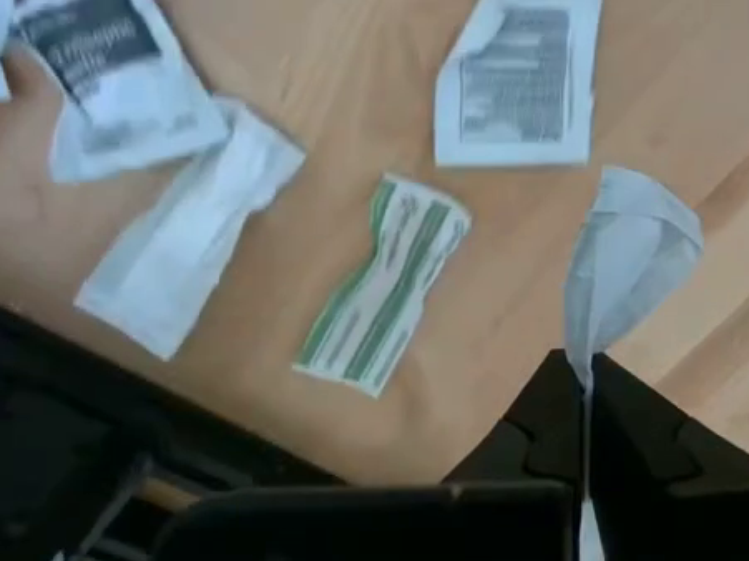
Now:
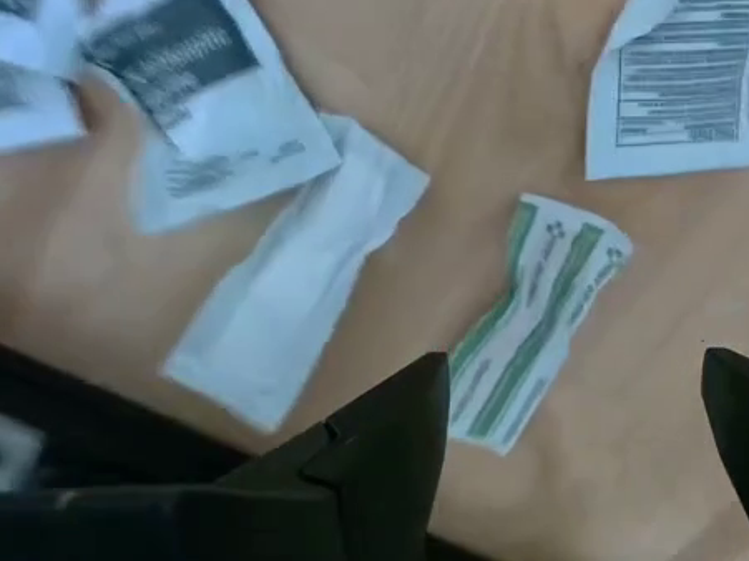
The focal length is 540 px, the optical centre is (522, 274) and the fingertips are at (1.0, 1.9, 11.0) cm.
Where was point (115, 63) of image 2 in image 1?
[40, 44]
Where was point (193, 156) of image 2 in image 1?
[103, 123]
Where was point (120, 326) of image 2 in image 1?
[39, 261]
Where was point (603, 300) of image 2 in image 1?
[451, 266]
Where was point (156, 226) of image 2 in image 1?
[72, 178]
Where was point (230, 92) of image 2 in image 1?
[135, 72]
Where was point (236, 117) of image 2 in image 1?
[139, 93]
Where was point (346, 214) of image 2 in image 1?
[234, 180]
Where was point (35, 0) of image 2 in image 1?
out of view
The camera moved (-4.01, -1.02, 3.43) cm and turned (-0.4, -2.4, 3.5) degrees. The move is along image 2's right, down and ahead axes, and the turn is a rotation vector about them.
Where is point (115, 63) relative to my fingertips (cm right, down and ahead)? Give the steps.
Same point in image 1: (40, 44)
Lens distortion: small
Corrected for the turn = (40, 44) rotated by (0.4, 2.4, -3.5) degrees = (65, 76)
Shift in x = 65 - 115 = -50 px
Pixels from centre = 65 - 522 = -457 px
Depth = (focal length * move right - pixels from centre * move ahead) / shift = (540 * (-4.01) - (-457) * 3.43) / (-50) = (-2165.4 - (-1567.51)) / (-50) = -597.89 / (-50) = 12.0 cm
Right of the camera ~ -9.2 cm
Down from the camera ~ -4.8 cm
From the fingertips = (right, down, depth) - fingertips = (-9.2, -4.8, 12.0) - (1.0, 1.9, 11.0) = (-10.2, -6.7, 1.0) cm
Between the fingers? no
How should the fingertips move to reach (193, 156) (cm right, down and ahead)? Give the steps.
Same point in image 1: (103, 123)
Lens distortion: small
Corrected for the turn = (103, 123) rotated by (0.4, 2.4, -3.5) degrees = (129, 148)
Shift in x = 129 - 193 = -64 px
Pixels from centre = 129 - 522 = -393 px
Depth = (focal length * move right - pixels from centre * move ahead) / shift = (540 * (-4.01) - (-393) * 3.43) / (-64) = (-2165.4 - (-1347.99)) / (-64) = -817.41 / (-64) = 12.8 cm
Right of the camera = (x - centre x) * depth / focal length = (193 - 522) * 12.8 / 540 = -7.8 cm
Down from the camera = (y - centre y) * depth / focal length = (156 - 274) * 12.8 / 540 = -2.8 cm
From the fingertips = (right, down, depth) - fingertips = (-7.8, -2.8, 12.8) - (1.0, 1.9, 11.0) = (-8.8, -4.7, 1.8) cm
Between the fingers? no
